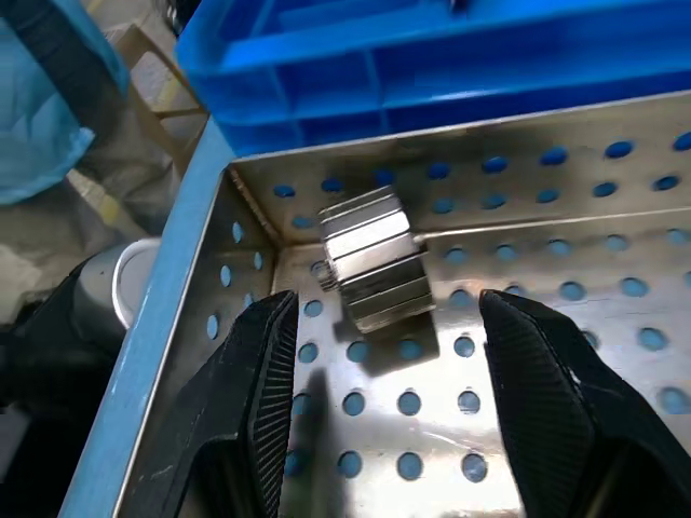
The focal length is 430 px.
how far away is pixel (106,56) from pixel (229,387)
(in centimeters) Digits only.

89.3

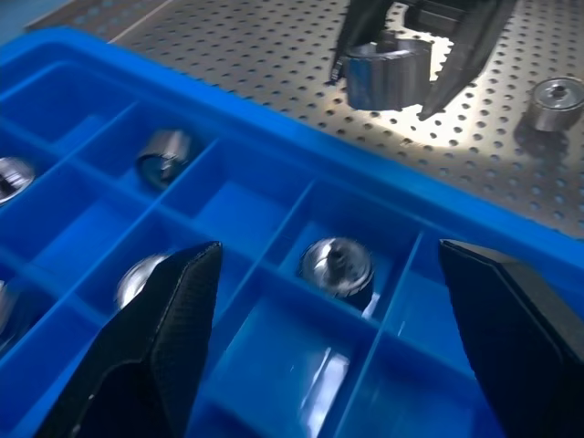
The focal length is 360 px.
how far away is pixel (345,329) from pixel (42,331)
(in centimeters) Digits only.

12.0

